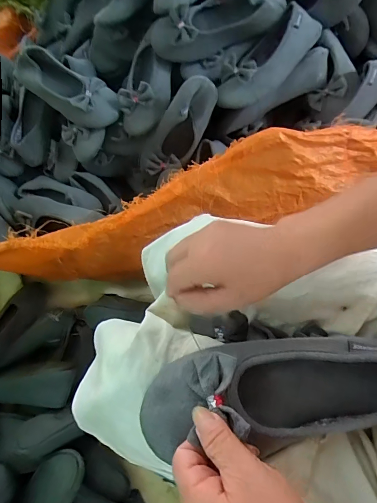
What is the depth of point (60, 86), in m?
0.688
